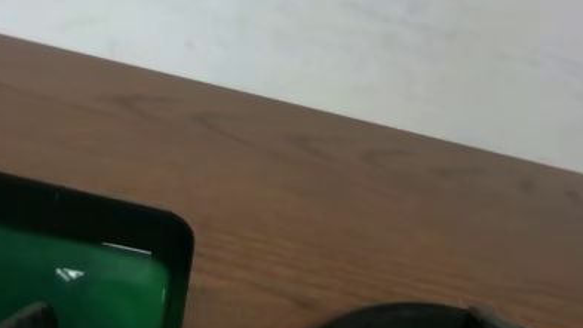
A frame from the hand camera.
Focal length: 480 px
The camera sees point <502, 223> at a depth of 558 mm.
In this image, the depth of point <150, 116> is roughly 493 mm.
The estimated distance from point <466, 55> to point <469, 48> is 10 mm.
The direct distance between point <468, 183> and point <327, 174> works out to 207 mm.
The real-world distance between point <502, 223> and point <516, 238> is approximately 25 mm.
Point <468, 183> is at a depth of 615 mm.
